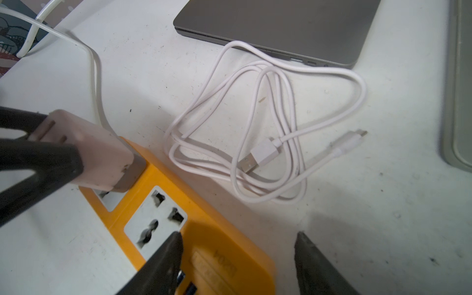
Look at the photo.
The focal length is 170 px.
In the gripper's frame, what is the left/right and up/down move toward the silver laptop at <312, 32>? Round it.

7 centimeters to the right and 11 centimeters up

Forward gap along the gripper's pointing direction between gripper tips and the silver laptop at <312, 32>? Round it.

12 centimeters

